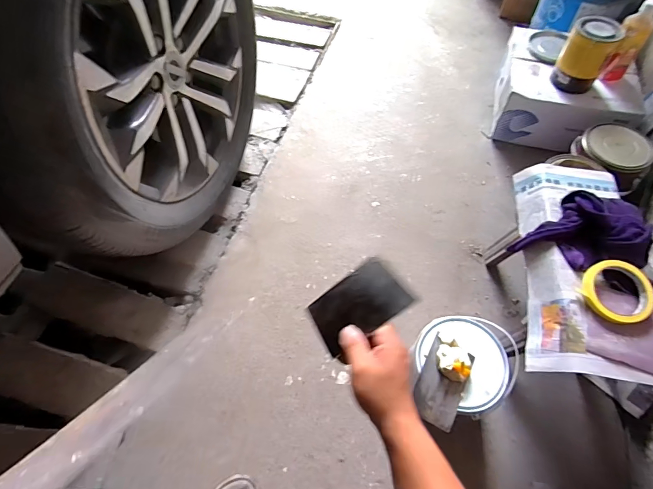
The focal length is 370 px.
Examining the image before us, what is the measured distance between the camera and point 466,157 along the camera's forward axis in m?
1.050

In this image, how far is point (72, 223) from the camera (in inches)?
22.89

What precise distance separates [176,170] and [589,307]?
0.791 m

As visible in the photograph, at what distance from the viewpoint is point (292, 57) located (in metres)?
1.305

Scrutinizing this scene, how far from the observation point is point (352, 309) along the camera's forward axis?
1.449ft

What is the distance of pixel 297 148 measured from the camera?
107.1 centimetres

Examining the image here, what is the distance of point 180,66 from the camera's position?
76.4 cm

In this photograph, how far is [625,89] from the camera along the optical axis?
925 millimetres

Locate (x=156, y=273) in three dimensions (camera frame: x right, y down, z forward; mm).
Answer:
(-428, 73, 972)

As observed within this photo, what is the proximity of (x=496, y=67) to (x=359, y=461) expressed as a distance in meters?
1.274

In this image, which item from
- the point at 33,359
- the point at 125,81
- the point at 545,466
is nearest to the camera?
the point at 125,81

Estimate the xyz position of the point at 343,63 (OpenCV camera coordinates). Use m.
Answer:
(0.061, -0.636, 1.298)

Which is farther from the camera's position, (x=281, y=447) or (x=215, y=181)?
(x=215, y=181)

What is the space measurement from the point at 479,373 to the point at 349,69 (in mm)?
1080

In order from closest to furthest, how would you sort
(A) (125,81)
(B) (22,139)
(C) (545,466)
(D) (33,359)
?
(B) (22,139)
(A) (125,81)
(C) (545,466)
(D) (33,359)

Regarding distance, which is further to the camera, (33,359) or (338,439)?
(33,359)

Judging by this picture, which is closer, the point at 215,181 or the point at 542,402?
the point at 542,402

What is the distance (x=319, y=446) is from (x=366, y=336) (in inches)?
15.19

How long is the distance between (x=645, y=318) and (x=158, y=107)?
2.874 ft

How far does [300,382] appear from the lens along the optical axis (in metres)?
0.755

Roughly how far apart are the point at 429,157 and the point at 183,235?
2.251 feet

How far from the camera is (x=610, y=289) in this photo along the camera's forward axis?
0.570 m

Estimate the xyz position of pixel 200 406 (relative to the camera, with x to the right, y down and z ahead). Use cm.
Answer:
(-23.4, 30.3, 71.9)
